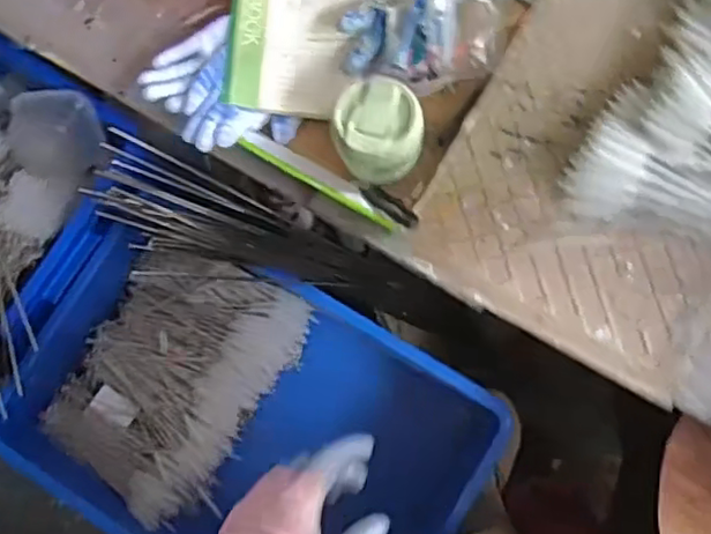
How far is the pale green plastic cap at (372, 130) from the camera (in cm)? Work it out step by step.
Opposite edges: (377, 74), (377, 186)
Actual size: about 10.5 cm
Size in pixels = 186 - 74 = 112 px
Focal length: about 730 px
Depth = focal length * actual size / size in pixels = 730 * 10.5 / 112 = 68.4 cm
